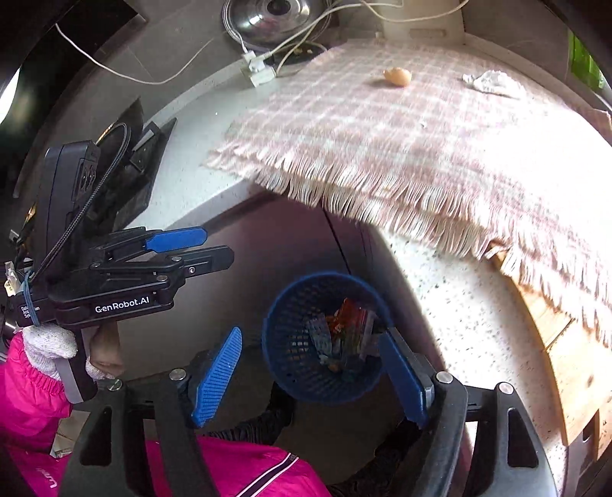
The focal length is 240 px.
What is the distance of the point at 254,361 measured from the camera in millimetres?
973

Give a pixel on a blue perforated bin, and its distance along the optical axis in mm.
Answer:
[290, 355], 496 mm

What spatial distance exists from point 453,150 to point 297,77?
33.9 centimetres

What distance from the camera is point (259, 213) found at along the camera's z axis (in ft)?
1.093

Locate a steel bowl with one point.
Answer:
(274, 17)

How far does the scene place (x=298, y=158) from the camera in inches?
9.15

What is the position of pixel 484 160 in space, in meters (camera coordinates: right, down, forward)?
(0.149, -0.089, 0.144)

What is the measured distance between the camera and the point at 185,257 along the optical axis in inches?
5.53

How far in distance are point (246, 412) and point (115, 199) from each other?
3.177 ft

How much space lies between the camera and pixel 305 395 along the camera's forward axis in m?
0.389

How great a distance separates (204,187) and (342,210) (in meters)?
0.187

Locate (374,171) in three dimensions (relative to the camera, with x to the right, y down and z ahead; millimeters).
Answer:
(58, -82, 189)

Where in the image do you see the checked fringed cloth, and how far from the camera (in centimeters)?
(402, 145), 18.6 centimeters

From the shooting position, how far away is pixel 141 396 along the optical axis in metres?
0.061

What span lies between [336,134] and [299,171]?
5.8 cm

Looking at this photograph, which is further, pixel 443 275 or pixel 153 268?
pixel 443 275

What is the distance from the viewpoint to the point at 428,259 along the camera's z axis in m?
0.151

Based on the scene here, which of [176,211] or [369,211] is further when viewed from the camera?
[176,211]

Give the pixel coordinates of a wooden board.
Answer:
(574, 367)

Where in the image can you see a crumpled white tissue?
[491,82]

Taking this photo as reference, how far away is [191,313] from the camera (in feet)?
1.686

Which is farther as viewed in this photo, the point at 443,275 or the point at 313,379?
the point at 313,379
